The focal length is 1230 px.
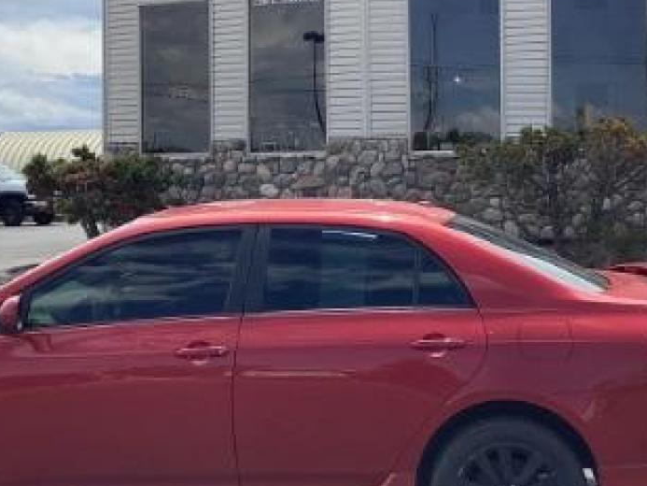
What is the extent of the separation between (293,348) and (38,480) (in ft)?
4.06

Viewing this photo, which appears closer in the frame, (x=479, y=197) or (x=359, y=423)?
(x=359, y=423)

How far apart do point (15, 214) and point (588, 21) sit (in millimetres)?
20362

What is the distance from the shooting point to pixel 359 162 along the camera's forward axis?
16.4 m

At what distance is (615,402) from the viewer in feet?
16.3

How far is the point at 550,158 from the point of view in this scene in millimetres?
14313

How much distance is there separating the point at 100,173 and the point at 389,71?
4.03m

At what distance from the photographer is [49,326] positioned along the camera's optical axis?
5.29m

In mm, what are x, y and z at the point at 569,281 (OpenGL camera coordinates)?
(1059, -165, -5366)

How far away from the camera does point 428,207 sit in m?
6.11

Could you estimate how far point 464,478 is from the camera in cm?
506

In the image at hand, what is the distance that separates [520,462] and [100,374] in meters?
1.76

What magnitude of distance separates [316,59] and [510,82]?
264 cm

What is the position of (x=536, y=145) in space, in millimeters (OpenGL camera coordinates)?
(2453, 1126, -14220)

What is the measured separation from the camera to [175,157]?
17.2 meters

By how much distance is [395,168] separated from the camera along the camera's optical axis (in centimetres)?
1627

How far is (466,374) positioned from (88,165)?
1129 centimetres

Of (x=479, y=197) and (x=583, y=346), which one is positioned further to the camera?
(x=479, y=197)

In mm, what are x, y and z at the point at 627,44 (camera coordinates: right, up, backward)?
(3860, 2517, -15598)

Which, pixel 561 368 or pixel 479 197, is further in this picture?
pixel 479 197

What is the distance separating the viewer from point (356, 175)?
16.4 m
